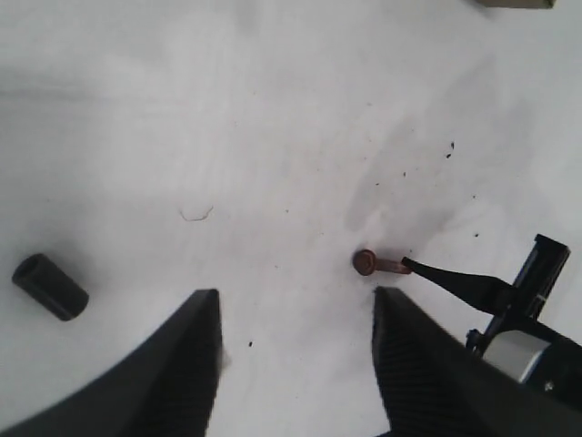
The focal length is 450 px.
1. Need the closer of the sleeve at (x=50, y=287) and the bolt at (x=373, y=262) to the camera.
sleeve
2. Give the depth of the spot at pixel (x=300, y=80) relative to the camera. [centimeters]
28.3
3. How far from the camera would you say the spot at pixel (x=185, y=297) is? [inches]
11.4
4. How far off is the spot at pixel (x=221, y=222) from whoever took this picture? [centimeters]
28.6
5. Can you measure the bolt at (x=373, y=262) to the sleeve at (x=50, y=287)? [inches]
9.1
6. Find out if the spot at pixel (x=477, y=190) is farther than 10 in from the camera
Yes.
